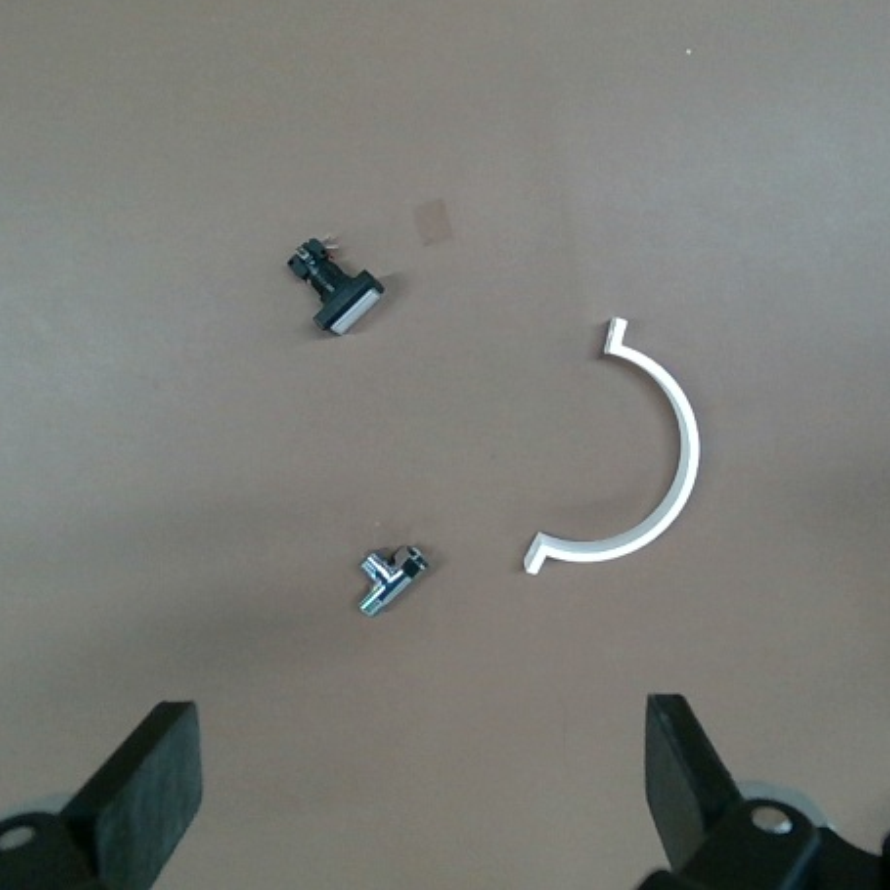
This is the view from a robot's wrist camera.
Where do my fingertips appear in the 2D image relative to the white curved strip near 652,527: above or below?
In the 2D image, the fingertips are below the white curved strip near 652,527.
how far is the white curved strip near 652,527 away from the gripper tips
The white curved strip near 652,527 is 413 mm away.
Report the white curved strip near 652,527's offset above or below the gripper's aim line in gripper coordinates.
Move 43 mm down.
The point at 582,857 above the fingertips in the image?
No.
